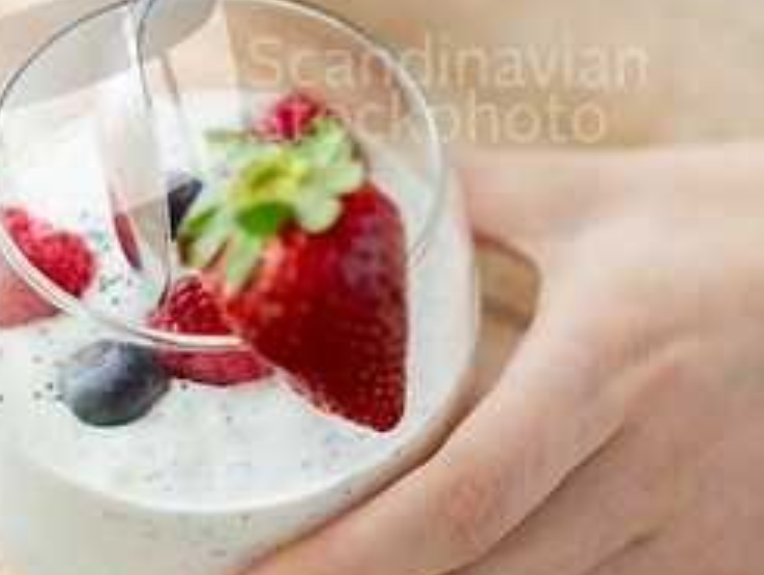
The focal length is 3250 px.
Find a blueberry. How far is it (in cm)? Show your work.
Position in the image: (113, 383)
Opposite edges: (60, 393), (166, 371)
Apparent size = sqrt((166 - 60)^2 + (393 - 371)^2) = 108 px
True size ≈ 1.8 cm
Distance = focal length * true size / apparent size = 3250 * 1.8 / 108 = 54.2 cm
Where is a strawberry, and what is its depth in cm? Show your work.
Position in the image: (309, 268)
Opposite edges: (246, 138), (383, 430)
Apparent size = sqrt((383 - 246)^2 + (430 - 138)^2) = 323 px
True size ≈ 4.9 cm
Distance = focal length * true size / apparent size = 3250 * 4.9 / 323 = 49.3 cm
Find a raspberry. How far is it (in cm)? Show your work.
Position in the image: (203, 321)
Opposite edges: (169, 293), (237, 383)
Apparent size = sqrt((237 - 169)^2 + (383 - 293)^2) = 113 px
True size ≈ 1.8 cm
Distance = focal length * true size / apparent size = 3250 * 1.8 / 113 = 51.8 cm
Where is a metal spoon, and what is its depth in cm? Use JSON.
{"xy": [131, 88], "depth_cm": 55.1}
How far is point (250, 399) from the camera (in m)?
0.535
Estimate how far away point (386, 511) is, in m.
0.549
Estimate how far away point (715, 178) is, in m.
0.630
